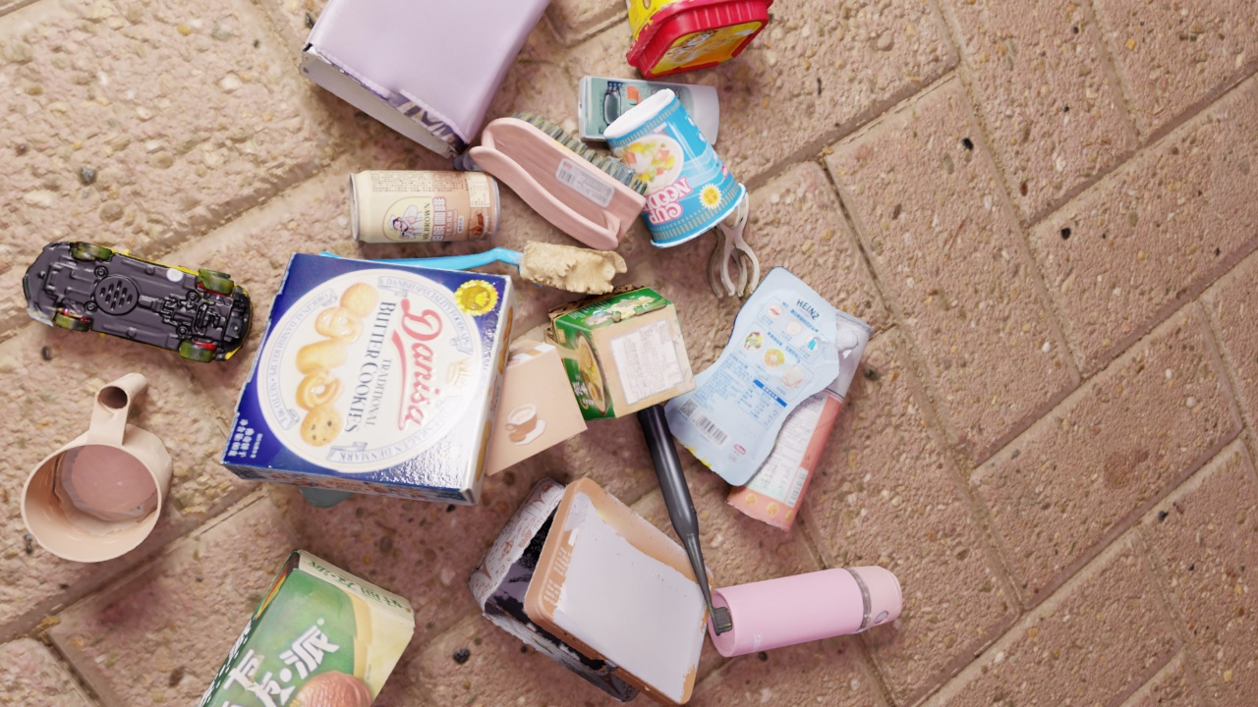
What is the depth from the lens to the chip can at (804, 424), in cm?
88.3
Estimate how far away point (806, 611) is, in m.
0.88
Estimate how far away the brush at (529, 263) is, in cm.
76.5
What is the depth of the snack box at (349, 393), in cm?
68.4
